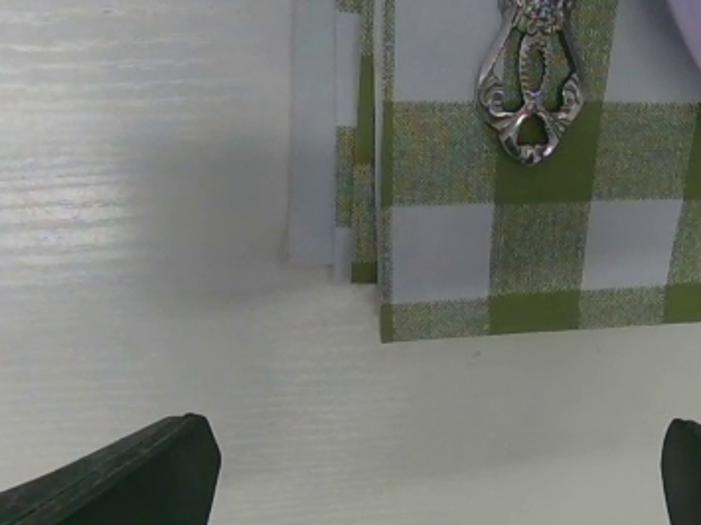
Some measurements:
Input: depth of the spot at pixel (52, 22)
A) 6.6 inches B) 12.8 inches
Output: A) 6.6 inches
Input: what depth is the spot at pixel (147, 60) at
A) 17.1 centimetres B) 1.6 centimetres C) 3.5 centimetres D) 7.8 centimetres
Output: A) 17.1 centimetres
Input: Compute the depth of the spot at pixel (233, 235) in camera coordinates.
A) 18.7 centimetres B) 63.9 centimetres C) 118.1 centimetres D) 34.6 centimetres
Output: A) 18.7 centimetres
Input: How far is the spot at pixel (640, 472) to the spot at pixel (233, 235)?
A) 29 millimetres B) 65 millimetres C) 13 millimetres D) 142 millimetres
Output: D) 142 millimetres
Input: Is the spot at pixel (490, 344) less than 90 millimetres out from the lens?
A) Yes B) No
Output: B) No
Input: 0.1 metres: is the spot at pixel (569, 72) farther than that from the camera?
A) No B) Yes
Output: B) Yes
